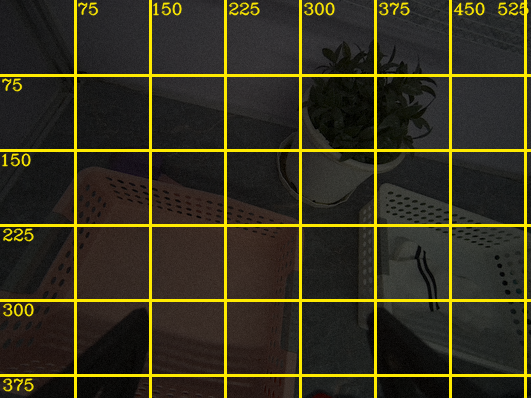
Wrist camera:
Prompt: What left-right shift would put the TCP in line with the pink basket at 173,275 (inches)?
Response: Left 4.5 inches

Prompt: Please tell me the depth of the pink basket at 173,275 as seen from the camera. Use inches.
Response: Around 12.7 inches

